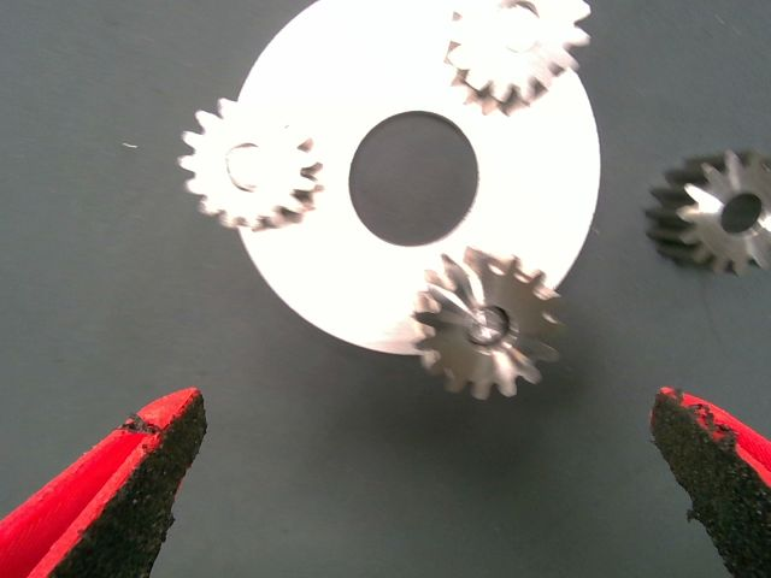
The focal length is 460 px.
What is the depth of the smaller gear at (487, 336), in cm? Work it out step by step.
Physical size ≈ 4.9 cm
Edges: (487, 254), (487, 397)
Size in the image = 397 - 254 = 143 px
Distance from the camera = focal length · physical size / size in the image = 460 · 4.9 / 143 = 15.8 cm
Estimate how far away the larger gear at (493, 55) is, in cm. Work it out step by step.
Physical size ≈ 4.2 cm
Edges: (447, 55), (571, 55)
Size in the image = 571 - 447 = 124 px
Distance from the camera = focal length · physical size / size in the image = 460 · 4.2 / 124 = 15.6 cm
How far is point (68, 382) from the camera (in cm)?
19.3
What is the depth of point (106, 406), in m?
0.20
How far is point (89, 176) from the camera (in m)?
0.18
